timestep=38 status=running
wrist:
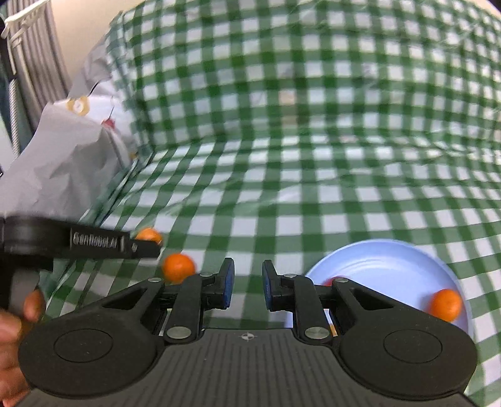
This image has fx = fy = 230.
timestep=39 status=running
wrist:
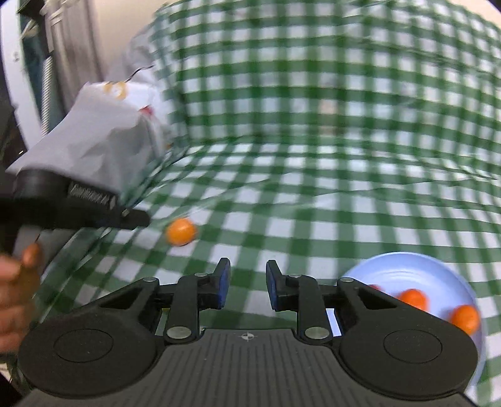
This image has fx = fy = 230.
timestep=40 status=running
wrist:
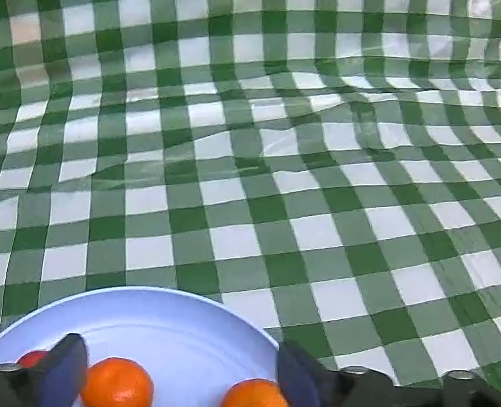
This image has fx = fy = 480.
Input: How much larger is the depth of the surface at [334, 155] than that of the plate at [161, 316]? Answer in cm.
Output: 15.5
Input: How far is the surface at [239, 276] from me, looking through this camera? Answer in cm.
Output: 32.5
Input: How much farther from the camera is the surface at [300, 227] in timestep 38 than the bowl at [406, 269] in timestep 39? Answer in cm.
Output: 8.2
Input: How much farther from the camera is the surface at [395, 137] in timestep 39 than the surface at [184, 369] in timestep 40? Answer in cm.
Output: 17.0
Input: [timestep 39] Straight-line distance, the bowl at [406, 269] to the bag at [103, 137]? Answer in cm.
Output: 50.1
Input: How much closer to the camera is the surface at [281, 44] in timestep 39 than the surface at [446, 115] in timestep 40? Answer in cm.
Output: 9.7
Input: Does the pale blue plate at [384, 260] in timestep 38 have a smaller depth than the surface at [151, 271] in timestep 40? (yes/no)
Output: Yes.
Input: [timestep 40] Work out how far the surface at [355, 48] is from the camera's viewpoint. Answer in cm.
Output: 55.7
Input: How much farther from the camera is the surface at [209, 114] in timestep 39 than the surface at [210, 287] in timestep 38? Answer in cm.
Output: 41.8
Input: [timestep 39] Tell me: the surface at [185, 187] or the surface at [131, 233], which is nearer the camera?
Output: surface at [131, 233]
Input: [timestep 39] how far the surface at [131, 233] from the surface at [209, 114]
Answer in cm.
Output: 32.8
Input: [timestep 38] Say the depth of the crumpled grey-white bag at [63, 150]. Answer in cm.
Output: 31.4
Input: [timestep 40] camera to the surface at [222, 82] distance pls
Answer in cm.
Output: 52.6
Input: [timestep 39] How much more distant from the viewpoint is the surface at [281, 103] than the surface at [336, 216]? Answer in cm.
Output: 14.5
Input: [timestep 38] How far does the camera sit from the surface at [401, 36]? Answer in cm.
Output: 31.8
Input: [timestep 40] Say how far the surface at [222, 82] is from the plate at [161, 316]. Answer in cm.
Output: 32.1
